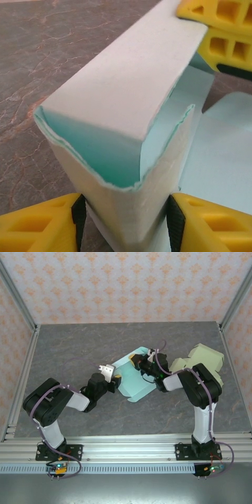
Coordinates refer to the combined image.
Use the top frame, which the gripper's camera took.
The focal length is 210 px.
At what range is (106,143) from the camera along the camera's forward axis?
2.54 inches

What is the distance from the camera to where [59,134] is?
70 millimetres

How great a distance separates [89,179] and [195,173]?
0.123 metres

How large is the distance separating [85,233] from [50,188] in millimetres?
41

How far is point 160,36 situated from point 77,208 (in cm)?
8.7

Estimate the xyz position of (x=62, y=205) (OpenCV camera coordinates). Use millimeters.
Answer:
(-24, 30, 78)

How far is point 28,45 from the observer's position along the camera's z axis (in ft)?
0.888

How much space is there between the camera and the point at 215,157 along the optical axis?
18.1 centimetres

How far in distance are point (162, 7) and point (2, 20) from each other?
0.292 meters

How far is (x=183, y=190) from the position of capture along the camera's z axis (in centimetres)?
15.9

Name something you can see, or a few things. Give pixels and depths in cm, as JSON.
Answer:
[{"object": "box", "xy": [116, 105], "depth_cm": 6.9}]

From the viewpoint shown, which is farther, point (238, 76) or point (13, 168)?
point (13, 168)

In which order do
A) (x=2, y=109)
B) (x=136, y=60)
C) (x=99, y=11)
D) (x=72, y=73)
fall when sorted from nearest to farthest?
(x=136, y=60) → (x=2, y=109) → (x=72, y=73) → (x=99, y=11)

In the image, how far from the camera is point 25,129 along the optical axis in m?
0.182

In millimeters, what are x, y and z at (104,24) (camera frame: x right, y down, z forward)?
(-36, -165, 335)

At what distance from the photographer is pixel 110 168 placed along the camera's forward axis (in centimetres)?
6.9

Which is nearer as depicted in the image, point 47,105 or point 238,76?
point 47,105

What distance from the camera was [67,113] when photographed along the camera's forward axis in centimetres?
6.7
